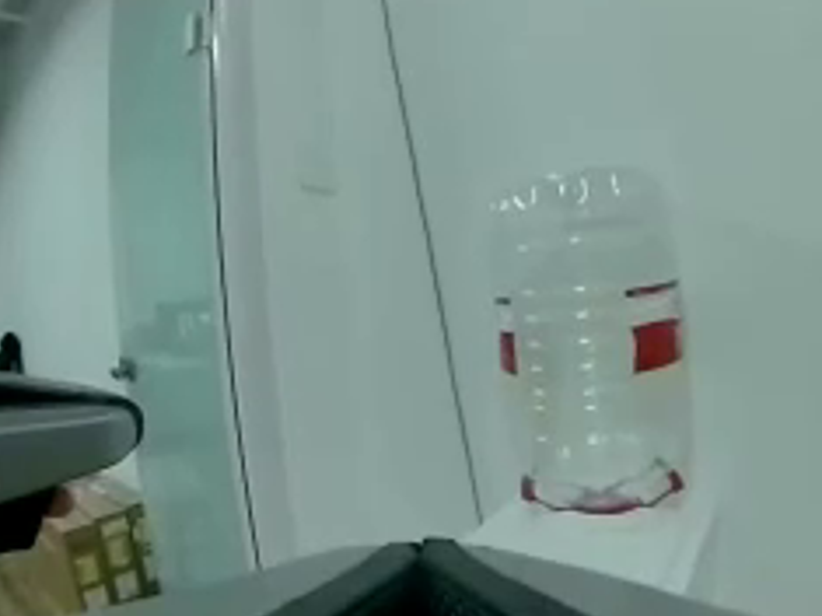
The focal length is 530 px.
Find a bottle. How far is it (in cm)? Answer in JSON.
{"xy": [599, 334], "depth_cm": 60.0}
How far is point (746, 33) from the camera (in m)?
0.669
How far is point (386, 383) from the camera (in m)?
1.091
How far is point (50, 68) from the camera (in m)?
2.400
